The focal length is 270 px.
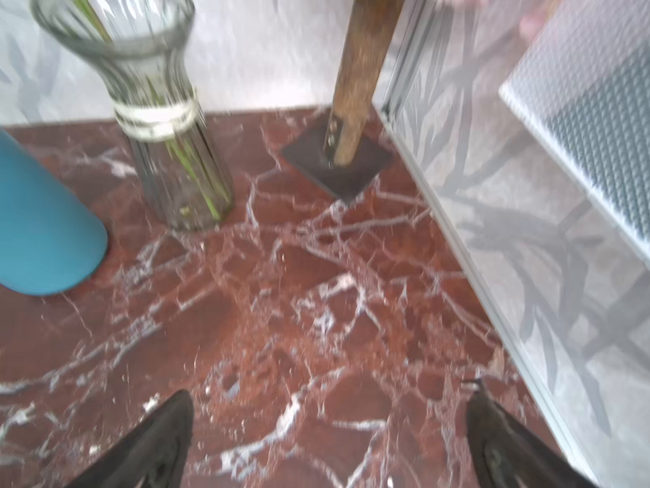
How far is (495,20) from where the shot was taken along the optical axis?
373 millimetres

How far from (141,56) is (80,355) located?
27.0 cm

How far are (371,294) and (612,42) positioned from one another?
0.291 m

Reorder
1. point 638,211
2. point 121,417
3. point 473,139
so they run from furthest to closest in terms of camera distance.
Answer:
point 473,139, point 121,417, point 638,211

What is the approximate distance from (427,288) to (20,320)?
1.521 feet

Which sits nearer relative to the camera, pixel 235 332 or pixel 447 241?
pixel 235 332

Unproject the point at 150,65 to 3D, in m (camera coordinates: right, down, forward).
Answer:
(-0.123, -0.118, 0.196)

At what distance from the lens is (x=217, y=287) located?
332mm

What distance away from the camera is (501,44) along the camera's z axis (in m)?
0.373

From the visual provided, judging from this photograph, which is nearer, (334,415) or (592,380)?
(334,415)

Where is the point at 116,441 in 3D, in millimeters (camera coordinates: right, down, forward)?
(-190, 168, 250)

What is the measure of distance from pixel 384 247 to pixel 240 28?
371 millimetres

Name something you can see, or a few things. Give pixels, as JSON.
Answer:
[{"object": "glass vase", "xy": [167, 139]}]

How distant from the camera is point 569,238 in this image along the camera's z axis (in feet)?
1.089

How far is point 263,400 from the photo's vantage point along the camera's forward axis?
0.929 feet

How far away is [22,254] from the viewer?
23.9 cm

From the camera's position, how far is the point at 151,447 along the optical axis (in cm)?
7.3

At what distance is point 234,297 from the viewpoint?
12.93 inches
